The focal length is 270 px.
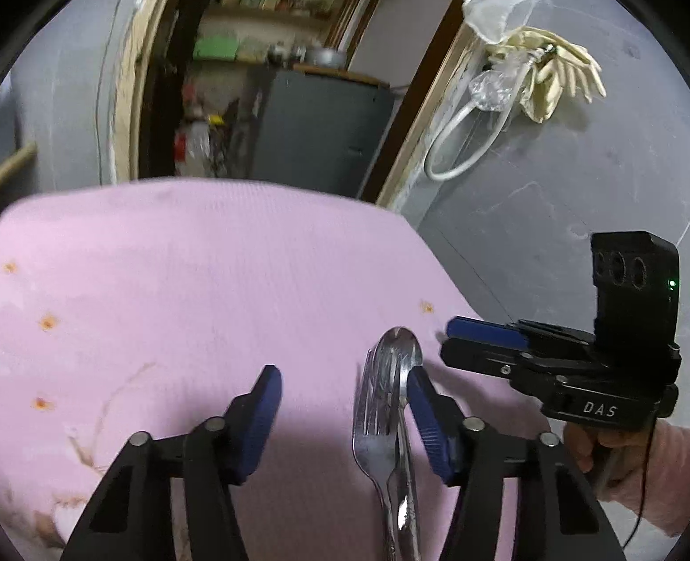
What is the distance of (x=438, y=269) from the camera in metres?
0.26

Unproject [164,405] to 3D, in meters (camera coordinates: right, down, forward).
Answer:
(-0.080, 0.053, 0.091)

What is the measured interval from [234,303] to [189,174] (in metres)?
1.40

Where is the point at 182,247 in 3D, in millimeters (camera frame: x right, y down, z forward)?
(-106, -24, 155)

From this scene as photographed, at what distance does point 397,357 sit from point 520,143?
65.8cm

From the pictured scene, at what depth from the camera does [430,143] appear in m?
0.63

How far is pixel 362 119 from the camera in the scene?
89.7 centimetres

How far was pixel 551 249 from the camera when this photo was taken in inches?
18.53

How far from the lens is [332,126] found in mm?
872

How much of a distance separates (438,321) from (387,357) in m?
0.08

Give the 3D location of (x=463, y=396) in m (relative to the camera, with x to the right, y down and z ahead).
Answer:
(0.078, 0.075, 0.155)

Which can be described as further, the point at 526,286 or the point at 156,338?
the point at 526,286

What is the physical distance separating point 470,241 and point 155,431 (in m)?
0.74

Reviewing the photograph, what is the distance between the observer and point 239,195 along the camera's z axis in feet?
0.71

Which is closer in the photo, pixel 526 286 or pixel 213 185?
pixel 213 185

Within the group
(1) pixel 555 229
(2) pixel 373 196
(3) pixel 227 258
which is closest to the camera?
(3) pixel 227 258

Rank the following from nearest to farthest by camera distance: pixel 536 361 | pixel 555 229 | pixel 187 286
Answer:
1. pixel 536 361
2. pixel 187 286
3. pixel 555 229

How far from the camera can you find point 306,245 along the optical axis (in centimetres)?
20.5

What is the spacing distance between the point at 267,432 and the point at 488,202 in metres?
0.71

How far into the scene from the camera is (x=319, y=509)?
0.08 metres

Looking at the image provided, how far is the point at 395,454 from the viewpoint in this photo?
112 millimetres

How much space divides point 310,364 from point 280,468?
0.06 m

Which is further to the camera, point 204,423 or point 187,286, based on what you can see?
point 187,286
